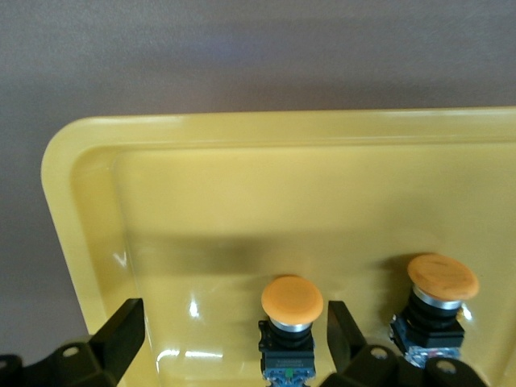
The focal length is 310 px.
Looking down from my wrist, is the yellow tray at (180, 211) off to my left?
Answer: yep
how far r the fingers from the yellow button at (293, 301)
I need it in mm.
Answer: 45
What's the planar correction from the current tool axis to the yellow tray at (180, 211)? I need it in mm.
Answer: 39 to the left, then 45 up
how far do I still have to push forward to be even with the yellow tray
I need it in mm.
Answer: 36
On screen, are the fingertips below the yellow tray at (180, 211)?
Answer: yep
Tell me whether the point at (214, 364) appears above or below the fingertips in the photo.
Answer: below
